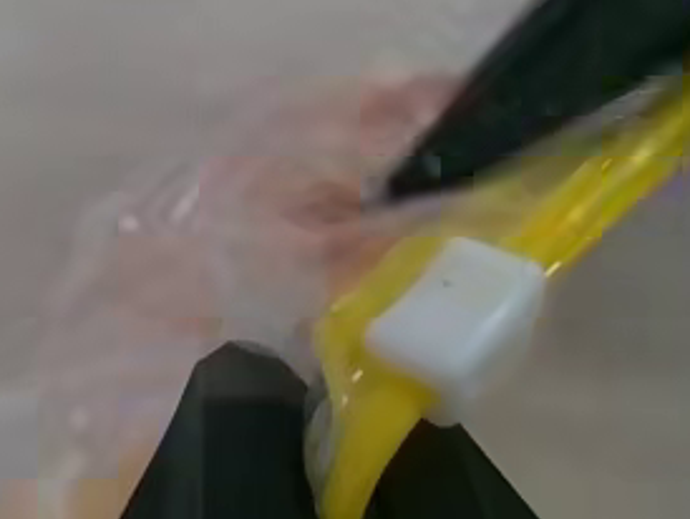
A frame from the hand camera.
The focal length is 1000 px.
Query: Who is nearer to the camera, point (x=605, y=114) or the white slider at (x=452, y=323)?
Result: the white slider at (x=452, y=323)
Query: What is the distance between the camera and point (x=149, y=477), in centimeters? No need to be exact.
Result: around 7 cm
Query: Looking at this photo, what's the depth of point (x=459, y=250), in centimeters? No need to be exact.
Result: around 8 cm
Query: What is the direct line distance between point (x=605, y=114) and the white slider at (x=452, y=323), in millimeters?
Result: around 44 mm
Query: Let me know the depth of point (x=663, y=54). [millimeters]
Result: around 109 mm
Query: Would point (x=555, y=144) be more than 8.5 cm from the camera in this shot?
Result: yes
